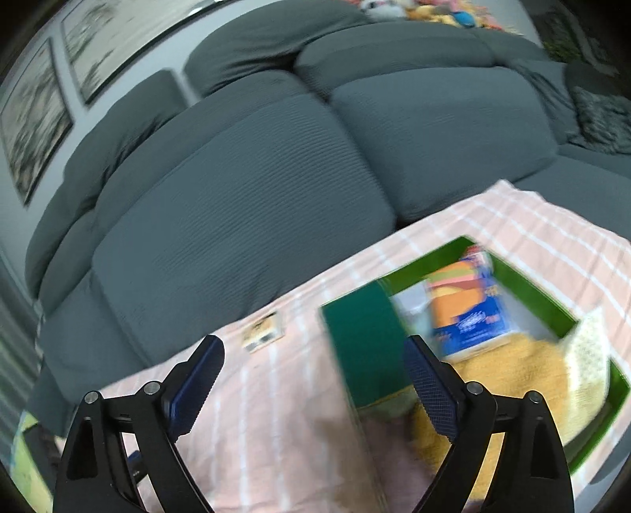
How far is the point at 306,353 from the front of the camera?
12.17 inches

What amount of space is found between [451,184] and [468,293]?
0.374 m

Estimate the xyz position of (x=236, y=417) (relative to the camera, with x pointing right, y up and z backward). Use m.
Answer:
(-0.103, -0.196, -0.271)

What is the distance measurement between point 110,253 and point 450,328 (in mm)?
628

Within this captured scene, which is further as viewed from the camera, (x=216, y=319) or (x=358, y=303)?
(x=216, y=319)

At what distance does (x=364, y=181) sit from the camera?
43.4cm

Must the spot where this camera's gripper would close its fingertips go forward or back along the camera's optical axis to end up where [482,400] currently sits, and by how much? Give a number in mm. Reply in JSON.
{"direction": "back", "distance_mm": 72}

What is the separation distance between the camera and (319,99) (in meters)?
0.407

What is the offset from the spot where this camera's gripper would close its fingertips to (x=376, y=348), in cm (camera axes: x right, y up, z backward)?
(4.5, -2.1, -4.0)

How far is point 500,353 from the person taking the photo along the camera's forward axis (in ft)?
0.412

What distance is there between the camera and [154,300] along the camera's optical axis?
0.433m

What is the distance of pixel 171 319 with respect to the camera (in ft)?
1.472

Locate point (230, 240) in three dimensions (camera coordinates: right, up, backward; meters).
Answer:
(-0.147, 0.052, -0.409)

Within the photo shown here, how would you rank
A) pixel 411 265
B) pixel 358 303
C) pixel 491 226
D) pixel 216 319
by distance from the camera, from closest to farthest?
pixel 358 303
pixel 411 265
pixel 491 226
pixel 216 319

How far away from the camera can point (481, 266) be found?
15.6cm

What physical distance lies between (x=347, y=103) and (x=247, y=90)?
24.2cm

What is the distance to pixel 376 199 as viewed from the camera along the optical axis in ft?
1.458

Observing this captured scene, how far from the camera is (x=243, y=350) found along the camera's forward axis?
37.7 centimetres

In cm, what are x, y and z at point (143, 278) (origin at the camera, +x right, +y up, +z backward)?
(-35.5, -1.9, -42.0)

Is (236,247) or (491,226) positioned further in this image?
(236,247)

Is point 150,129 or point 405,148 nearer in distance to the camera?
point 405,148

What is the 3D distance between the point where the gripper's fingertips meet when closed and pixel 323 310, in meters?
0.075

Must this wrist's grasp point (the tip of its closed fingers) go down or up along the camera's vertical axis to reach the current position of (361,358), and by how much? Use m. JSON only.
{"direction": "down", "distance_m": 0.029}

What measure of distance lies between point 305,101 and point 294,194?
0.197m

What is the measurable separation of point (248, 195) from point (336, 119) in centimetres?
23.2

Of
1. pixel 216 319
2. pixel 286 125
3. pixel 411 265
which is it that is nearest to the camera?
pixel 411 265

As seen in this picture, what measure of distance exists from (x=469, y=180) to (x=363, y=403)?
0.491 m
